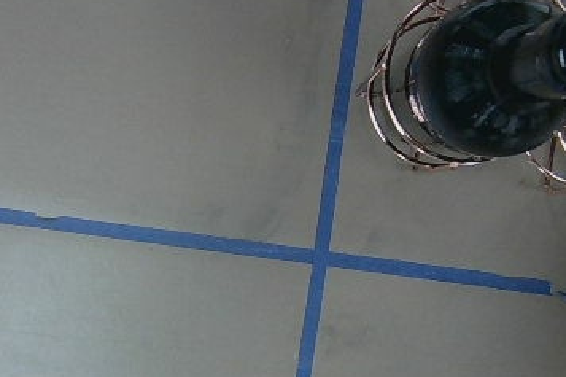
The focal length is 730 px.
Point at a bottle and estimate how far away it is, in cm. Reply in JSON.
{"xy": [501, 70], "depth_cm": 28.8}
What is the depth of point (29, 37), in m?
0.48
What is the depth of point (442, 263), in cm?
48.7
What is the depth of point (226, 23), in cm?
47.6
